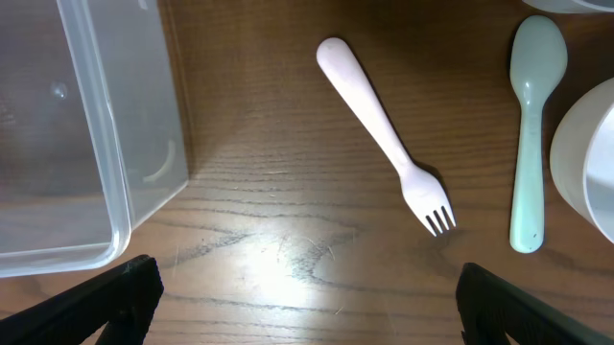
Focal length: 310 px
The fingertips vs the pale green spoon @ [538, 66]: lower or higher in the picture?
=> In the picture, the fingertips appear lower than the pale green spoon @ [538, 66].
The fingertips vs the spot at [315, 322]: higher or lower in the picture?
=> In the picture, the fingertips appear higher than the spot at [315, 322].
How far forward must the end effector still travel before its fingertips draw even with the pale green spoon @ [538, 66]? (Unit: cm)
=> Approximately 13.1 centimeters.
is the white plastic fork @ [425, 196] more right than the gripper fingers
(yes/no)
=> Yes
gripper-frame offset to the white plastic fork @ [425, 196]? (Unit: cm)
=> It's 8.4 centimeters right, 3.5 centimeters down and 11.9 centimeters forward.
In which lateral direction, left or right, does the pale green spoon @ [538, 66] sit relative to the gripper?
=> For the pale green spoon @ [538, 66], it's right.
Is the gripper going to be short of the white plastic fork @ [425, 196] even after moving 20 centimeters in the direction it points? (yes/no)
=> No
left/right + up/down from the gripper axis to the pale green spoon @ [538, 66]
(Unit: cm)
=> The alignment correction needed for the pale green spoon @ [538, 66] in the end effector's frame is 14.5 centimeters right and 5.1 centimeters up.
